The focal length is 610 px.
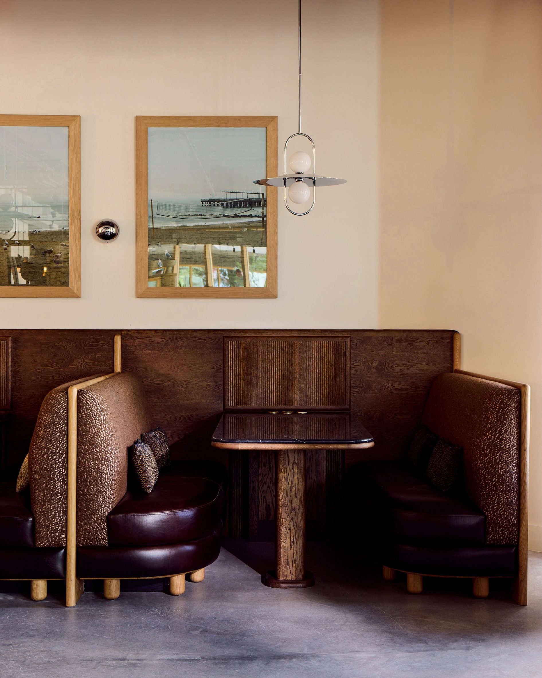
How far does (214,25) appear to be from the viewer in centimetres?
399

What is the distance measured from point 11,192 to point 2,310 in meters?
0.78

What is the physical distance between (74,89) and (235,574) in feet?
10.5

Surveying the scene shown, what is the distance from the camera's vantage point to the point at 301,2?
398 centimetres

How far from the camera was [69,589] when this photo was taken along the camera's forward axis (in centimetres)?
288

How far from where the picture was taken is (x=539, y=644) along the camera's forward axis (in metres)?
2.57

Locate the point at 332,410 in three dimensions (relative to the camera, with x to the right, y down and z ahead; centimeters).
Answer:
(41, 47, 400)

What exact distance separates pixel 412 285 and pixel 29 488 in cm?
262

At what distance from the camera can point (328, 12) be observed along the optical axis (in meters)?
3.99

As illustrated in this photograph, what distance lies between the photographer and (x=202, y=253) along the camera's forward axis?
4020 mm

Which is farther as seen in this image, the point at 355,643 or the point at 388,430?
the point at 388,430

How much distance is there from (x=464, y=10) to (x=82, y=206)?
2801mm

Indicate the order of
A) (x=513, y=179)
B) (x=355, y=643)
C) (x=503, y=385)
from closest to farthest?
(x=355, y=643)
(x=503, y=385)
(x=513, y=179)

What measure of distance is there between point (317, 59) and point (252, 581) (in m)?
3.24

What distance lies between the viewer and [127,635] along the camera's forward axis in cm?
262

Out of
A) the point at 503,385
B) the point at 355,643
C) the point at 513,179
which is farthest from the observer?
the point at 513,179

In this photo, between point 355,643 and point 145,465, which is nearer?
point 355,643

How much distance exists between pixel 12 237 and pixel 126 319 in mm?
921

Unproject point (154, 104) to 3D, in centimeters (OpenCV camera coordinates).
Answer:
(-77, -154, 400)

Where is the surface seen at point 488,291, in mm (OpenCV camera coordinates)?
(1424, -308, 3980)

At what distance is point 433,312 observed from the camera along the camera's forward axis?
405 cm

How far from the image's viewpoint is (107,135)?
4008 mm

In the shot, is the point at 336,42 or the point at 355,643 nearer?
the point at 355,643
